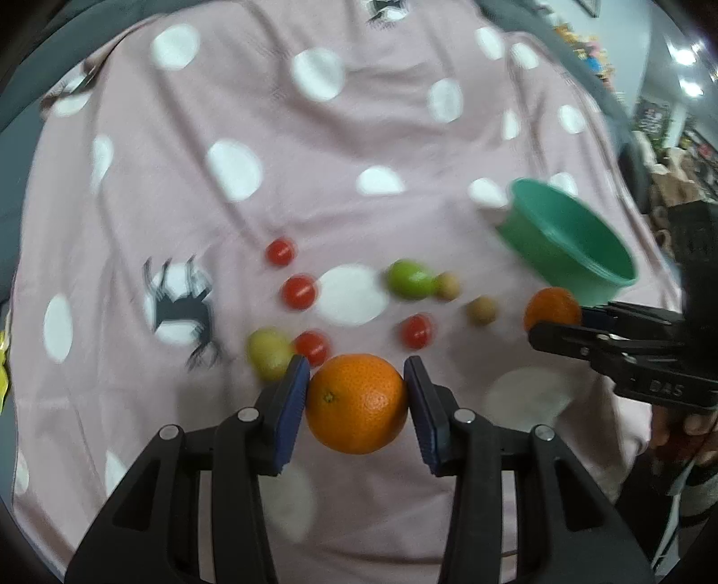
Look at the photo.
### Camera distance of pixel <403, 227>?
317 millimeters

### Report the depth value at pixel <193, 223>.
224 millimeters

### Pixel <565, 302> — depth?
135 millimeters

### Pixel <258, 417> or pixel <596, 283>: which one is nearer the camera?
pixel <258, 417>

### Which one is more in the foreground, pixel <326, 120> or pixel <192, 229>?
pixel <192, 229>

### Based on this photo, what's the distance between pixel <192, 229> and pixel <565, 302>?
307 millimeters

